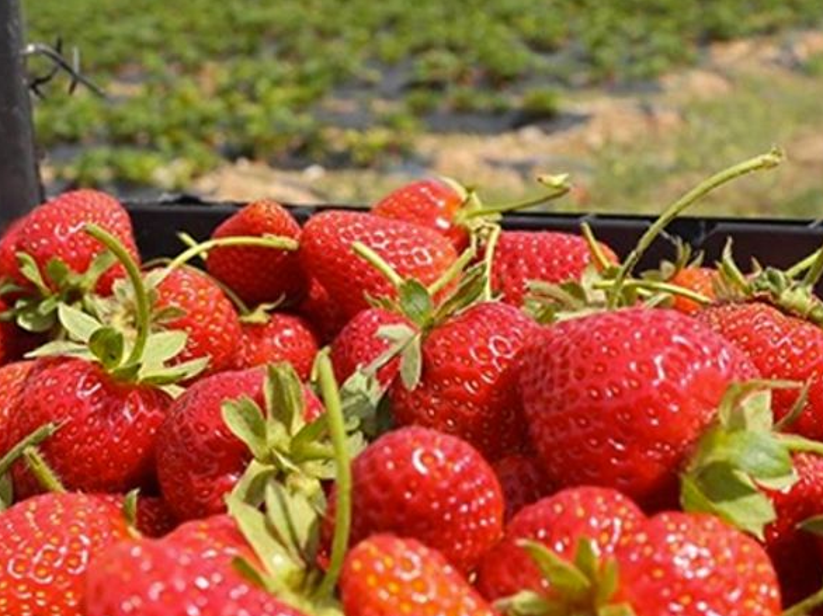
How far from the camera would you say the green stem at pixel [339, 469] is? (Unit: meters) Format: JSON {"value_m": 0.366}
